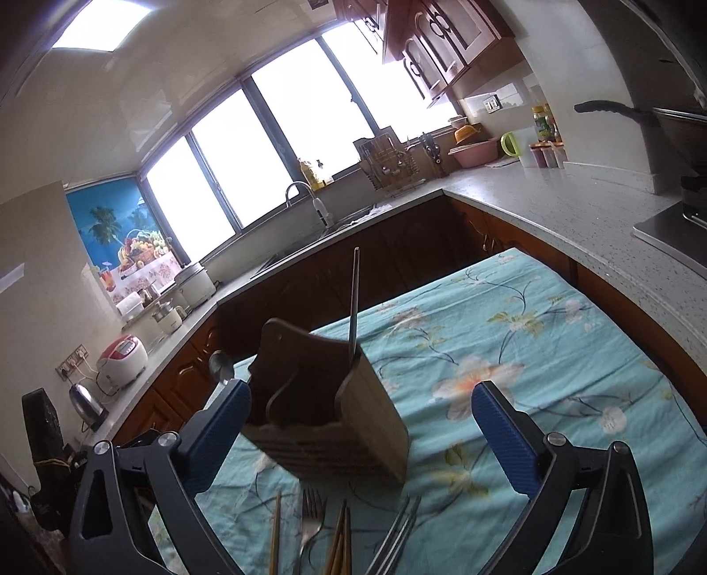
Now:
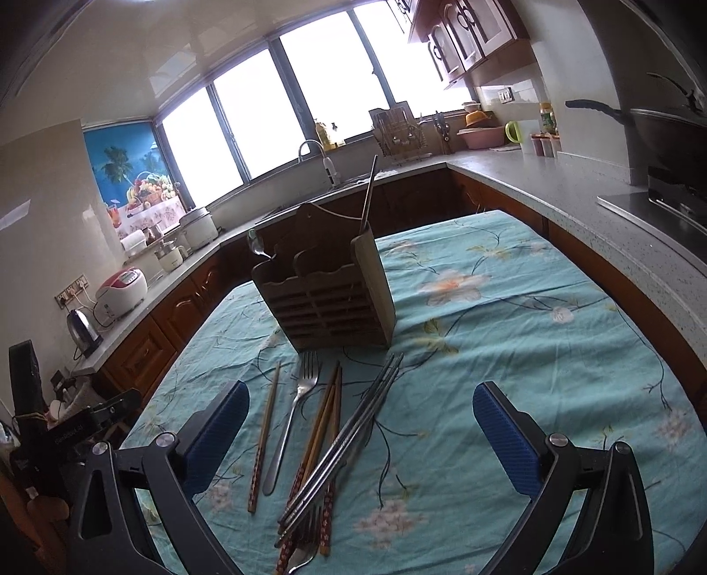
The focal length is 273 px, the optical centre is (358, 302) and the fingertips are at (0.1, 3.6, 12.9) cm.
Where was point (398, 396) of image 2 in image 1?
[416, 553]
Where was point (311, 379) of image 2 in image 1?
[316, 520]
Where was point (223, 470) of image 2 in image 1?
out of view
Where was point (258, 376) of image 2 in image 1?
[258, 505]
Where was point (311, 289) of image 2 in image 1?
[298, 440]
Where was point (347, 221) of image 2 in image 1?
[329, 343]
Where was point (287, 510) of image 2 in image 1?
out of view
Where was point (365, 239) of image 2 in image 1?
[355, 380]
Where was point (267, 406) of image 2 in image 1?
[273, 544]
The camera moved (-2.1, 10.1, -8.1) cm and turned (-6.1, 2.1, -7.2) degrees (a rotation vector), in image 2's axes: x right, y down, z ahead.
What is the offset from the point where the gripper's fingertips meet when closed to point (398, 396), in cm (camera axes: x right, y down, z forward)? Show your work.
Match in image 1: (416, 553)
Lens distortion: too large to triangulate
Estimated depth ≈ 25.1 cm
Right of the camera ≈ 3.8 cm
Down from the camera ≈ 9.1 cm
Offset = (right, down, depth) - fingertips = (3.8, 9.1, 25.1) - (0.1, 3.6, 12.9) = (3.7, 5.5, 12.2) cm
Is that point where the fingertips would close? no
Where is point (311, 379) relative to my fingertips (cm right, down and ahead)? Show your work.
Match in image 1: (316, 520)
Lens distortion: too large to triangulate
Estimated depth ≈ 31.1 cm
Right of the camera ≈ -5.5 cm
Down from the camera ≈ 9.1 cm
Offset = (right, down, depth) - fingertips = (-5.5, 9.1, 31.1) - (0.1, 3.6, 12.9) = (-5.6, 5.5, 18.2) cm
Is that point where the fingertips would close? no
